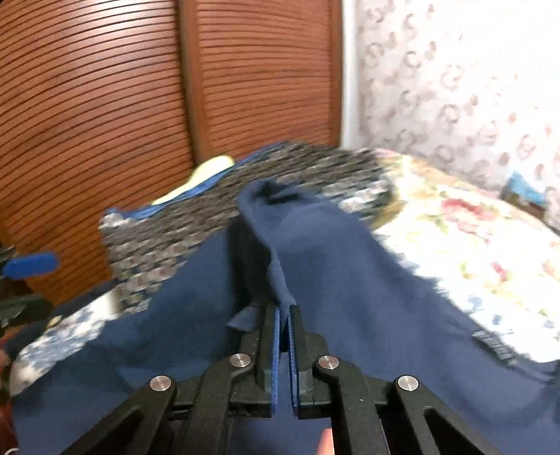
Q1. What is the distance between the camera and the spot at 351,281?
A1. About 206 millimeters.

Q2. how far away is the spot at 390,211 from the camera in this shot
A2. About 302 millimeters.

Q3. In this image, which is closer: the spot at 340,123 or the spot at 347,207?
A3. The spot at 347,207.

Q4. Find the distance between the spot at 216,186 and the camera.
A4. About 303 millimeters.

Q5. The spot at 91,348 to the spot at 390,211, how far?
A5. About 349 millimeters.

